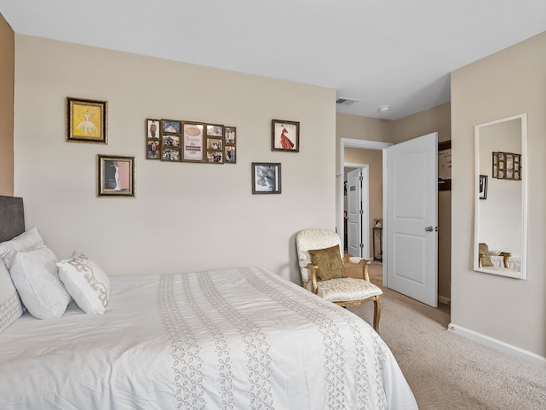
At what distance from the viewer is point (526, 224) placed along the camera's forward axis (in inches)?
97.1

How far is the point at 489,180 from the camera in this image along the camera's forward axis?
276 centimetres

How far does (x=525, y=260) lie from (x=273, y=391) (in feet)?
7.93

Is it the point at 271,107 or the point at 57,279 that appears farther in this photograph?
the point at 271,107

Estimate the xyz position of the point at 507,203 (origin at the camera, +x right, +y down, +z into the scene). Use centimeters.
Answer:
(204, -2, 260)

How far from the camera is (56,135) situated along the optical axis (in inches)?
96.4

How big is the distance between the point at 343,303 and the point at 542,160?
199 cm

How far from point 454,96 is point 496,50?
50 centimetres

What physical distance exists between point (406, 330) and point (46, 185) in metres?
3.60

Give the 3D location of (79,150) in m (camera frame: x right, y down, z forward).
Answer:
(-1.67, -0.47, 2.51)

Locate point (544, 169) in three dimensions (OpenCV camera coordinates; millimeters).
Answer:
(2158, -281, 2375)

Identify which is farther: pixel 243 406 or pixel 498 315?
pixel 498 315

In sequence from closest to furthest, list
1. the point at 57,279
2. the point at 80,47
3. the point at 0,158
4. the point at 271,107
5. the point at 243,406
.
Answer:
1. the point at 243,406
2. the point at 57,279
3. the point at 0,158
4. the point at 80,47
5. the point at 271,107

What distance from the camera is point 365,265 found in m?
3.12

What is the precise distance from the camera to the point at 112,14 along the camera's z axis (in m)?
2.13

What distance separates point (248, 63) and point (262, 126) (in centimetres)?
63

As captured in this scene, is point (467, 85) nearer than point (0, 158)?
No

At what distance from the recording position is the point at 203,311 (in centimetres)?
170

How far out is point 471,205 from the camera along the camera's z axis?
9.56ft

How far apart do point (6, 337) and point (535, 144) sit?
12.1 feet

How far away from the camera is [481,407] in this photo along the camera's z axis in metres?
1.87

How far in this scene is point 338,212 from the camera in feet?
14.0

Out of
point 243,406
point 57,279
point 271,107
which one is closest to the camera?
point 243,406
